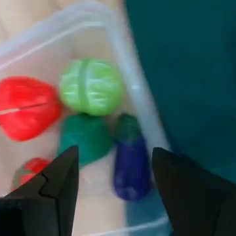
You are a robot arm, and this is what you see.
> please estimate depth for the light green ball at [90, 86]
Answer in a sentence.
From the lens, the light green ball at [90, 86] is about 6.5 inches away.
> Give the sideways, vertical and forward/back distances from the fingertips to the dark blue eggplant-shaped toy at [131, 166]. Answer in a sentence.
In the tool frame, the dark blue eggplant-shaped toy at [131, 166] is offset from the fingertips by 0.8 inches right, 1.6 inches down and 2.1 inches forward.
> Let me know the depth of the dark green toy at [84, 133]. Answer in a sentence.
The camera depth at the dark green toy at [84, 133] is 6.8 inches.
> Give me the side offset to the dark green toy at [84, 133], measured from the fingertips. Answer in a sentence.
For the fingers to line up with the dark green toy at [84, 133], the hand should shift 0.7 inches left.
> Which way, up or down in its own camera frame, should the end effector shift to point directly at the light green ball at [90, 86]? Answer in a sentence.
To face the light green ball at [90, 86] head-on, the arm should shift in its camera frame up.
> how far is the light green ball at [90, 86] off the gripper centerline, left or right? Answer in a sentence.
The side offset from the fingertips to the light green ball at [90, 86] works out to 0.5 inches left.
